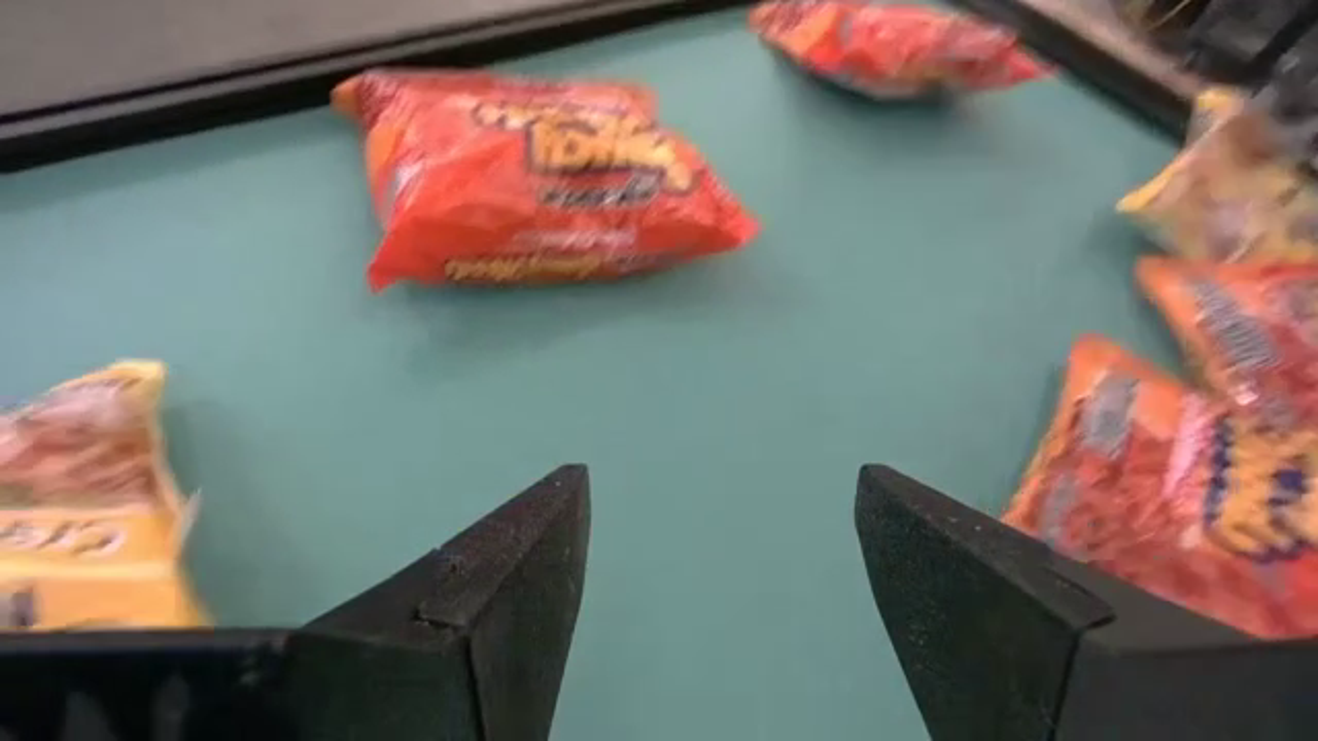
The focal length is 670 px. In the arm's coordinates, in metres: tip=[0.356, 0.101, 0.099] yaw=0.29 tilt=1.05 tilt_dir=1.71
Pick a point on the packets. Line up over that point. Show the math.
Packets: at (534, 175)
Going straight down, the gripper lands at: (605, 670)
Gap right in the image ≈ -0.044 m
Gap up in the image ≈ 0.159 m
Image right, in the arm's axes = (cos(yaw), sin(yaw)) = (cos(0.29), sin(0.29)) = (0.958, 0.286)
Image up, in the arm's axes = (-sin(yaw), cos(yaw)) = (-0.286, 0.958)
Move = gap right × image right + gap up × image up = -0.044 × (0.958, 0.286) + 0.159 × (-0.286, 0.958) = (-0.088, 0.140) m
Goal = tip + move = (0.356, 0.101) + (-0.088, 0.140) = (0.268, 0.241) m
Length of the move = √((-0.088)² + 0.140²) = 0.165 m
Already lined up (within 0.02 m)? 0.165 ≥ 0.02, so no
